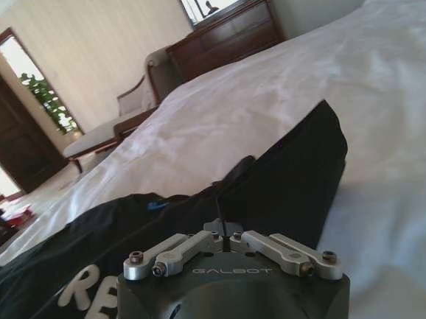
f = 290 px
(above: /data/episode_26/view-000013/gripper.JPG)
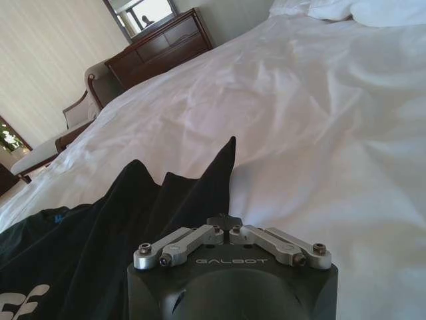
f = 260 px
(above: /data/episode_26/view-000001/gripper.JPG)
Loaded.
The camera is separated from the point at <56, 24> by 316.4 cm.
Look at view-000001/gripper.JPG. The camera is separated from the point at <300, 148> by 29.5 cm.
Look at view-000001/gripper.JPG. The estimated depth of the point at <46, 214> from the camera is 43.8 cm.
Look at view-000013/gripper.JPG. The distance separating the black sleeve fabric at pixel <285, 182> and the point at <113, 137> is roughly 342.0 cm.
